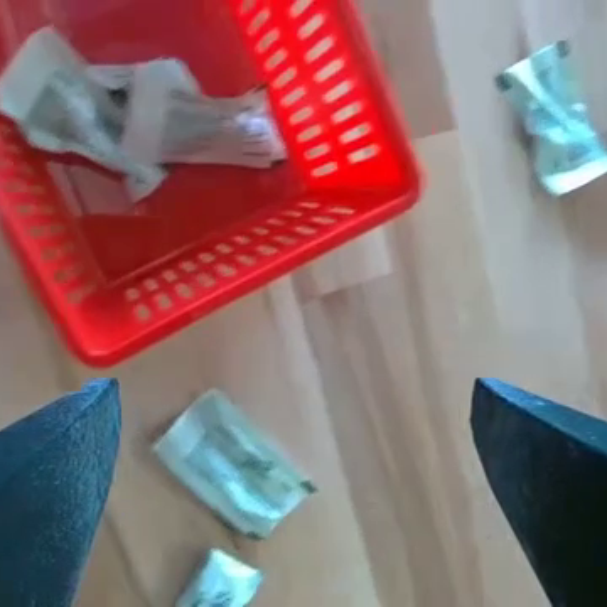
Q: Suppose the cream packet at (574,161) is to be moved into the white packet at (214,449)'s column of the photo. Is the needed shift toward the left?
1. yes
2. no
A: 1
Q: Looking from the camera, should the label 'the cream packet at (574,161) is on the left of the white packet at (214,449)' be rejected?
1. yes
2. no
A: 1
